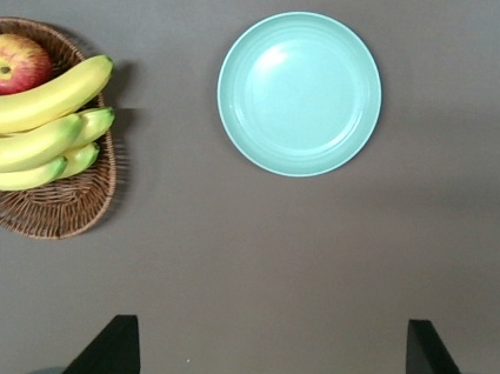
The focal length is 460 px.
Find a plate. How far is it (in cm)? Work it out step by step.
Position in the image: (300, 94)
Endpoints: (299, 12), (299, 175)
Size in pixels = 175 − 12 = 163 px
Physical size ≈ 19.9 cm
Depth = focal length × physical size / size in pixels = 460 × 19.9 / 163 = 56.2 cm
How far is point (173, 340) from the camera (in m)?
0.67
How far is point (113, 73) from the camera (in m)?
0.58
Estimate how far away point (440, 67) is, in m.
0.57
